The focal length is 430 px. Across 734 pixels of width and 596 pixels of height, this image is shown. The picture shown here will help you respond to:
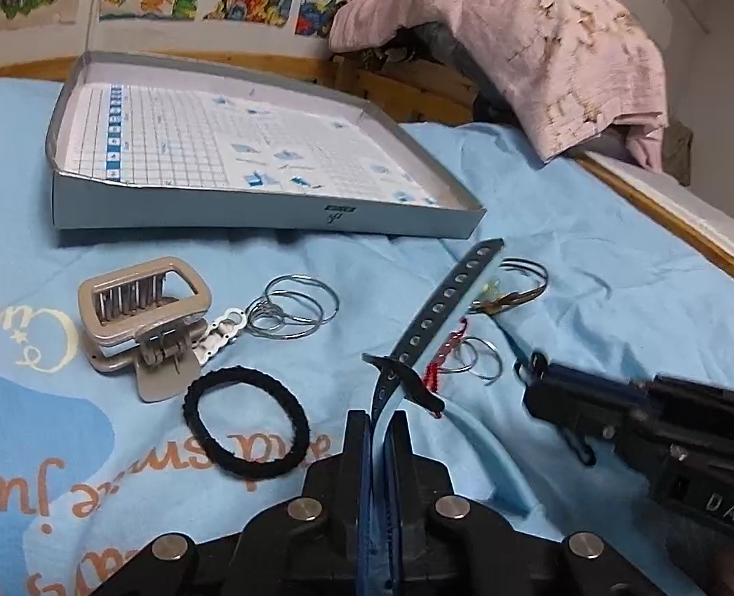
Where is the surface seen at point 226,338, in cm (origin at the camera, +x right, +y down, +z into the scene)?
(-7.1, 2.0, 20.9)

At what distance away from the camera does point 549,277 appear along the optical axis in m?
0.32

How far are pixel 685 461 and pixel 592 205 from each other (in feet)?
1.38

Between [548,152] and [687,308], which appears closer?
[687,308]

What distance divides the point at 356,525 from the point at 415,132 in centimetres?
52.8

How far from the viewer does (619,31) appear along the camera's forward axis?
21.85 inches

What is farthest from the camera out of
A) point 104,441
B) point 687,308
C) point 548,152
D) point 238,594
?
point 548,152

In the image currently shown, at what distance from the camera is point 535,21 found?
1.772 ft

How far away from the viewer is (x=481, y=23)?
59.5 cm

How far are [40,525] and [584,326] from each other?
1.051 ft

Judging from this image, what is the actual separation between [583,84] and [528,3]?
173mm

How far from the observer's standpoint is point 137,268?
0.593 feet

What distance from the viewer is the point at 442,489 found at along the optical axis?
88mm

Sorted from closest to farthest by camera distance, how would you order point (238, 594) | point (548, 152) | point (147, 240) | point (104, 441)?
point (238, 594), point (104, 441), point (147, 240), point (548, 152)

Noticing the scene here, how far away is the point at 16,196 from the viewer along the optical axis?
7.85 inches

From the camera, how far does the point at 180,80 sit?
0.37 m

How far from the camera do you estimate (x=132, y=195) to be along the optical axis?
206 millimetres

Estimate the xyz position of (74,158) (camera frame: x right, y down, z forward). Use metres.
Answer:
(-0.206, -0.100, 0.243)

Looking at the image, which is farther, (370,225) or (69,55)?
(69,55)

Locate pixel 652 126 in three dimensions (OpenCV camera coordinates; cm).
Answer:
(52.3, -32.2, 62.4)

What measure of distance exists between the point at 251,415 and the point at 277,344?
0.06 meters

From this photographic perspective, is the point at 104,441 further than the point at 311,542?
Yes

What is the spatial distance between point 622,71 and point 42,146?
79.6 centimetres
